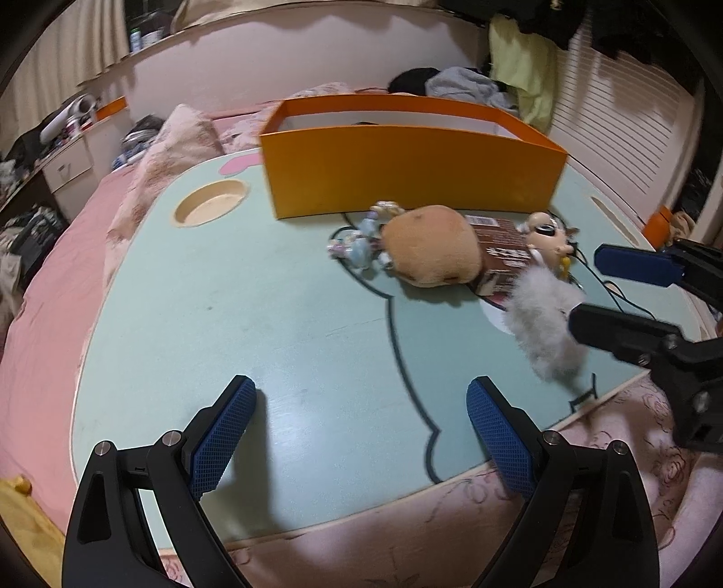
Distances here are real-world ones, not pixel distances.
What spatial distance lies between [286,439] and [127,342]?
0.122 meters

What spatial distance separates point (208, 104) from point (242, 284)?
145.0 cm

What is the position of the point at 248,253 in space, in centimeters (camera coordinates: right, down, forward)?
(-7.3, -3.3, 17.1)

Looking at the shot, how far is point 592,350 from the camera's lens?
12.5cm

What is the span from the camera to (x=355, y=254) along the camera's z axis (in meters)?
0.153

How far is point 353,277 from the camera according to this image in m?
0.158

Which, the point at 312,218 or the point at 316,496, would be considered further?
the point at 312,218

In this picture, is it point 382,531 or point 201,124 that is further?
point 201,124

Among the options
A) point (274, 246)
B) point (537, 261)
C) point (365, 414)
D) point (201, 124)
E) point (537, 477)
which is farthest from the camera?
point (201, 124)

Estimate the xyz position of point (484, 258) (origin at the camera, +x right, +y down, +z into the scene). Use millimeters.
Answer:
(68, -24, 139)

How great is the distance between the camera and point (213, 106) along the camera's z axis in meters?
0.987

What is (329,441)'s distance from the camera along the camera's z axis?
0.103 metres

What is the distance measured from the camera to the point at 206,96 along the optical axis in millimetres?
930

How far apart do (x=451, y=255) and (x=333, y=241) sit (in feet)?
0.233

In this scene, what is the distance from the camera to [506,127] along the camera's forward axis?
0.750ft

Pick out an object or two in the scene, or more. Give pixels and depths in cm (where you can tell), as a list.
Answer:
- orange box (407, 168): 16.8 cm
- white fluffy pompom (545, 319): 11.0 cm
- bead bracelet (357, 242)
- brown carton (504, 263): 13.8 cm
- mint table (226, 294): 15.0 cm
- tan plush (432, 251): 13.2 cm

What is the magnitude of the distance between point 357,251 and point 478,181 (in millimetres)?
112

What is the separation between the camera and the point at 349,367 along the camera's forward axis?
0.125 metres
